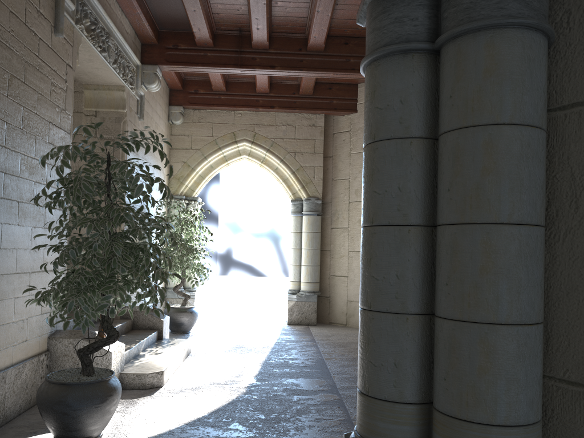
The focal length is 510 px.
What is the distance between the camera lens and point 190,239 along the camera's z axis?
5.95m

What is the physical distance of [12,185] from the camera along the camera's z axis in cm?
279

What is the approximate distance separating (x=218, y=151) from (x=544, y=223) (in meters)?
6.10

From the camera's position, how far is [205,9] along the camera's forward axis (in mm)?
4681

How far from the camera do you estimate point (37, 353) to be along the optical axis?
3.16 meters

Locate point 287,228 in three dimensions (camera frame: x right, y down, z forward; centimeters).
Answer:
(-8, -25, 886)

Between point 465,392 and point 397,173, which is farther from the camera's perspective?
point 397,173

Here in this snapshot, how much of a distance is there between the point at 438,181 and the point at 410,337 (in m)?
0.41

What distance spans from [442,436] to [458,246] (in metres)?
0.47

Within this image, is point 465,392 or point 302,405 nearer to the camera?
point 465,392

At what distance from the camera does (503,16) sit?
117 cm

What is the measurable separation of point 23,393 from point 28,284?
2.09 ft

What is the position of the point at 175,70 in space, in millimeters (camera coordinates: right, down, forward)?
(-1271, -1875, 5505)

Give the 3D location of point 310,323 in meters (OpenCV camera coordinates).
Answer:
(0.25, 1.12, 6.95)

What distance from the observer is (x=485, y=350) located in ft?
3.83

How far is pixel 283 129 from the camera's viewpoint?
7021 mm

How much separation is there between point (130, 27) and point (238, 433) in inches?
160

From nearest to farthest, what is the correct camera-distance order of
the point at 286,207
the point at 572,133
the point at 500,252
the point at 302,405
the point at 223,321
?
the point at 500,252 < the point at 572,133 < the point at 302,405 < the point at 223,321 < the point at 286,207

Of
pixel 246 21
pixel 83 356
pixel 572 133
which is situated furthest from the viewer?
pixel 246 21

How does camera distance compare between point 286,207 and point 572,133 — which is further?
point 286,207

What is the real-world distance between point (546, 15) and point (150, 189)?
185cm

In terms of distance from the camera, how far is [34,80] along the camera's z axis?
301 cm

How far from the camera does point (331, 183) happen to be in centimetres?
720
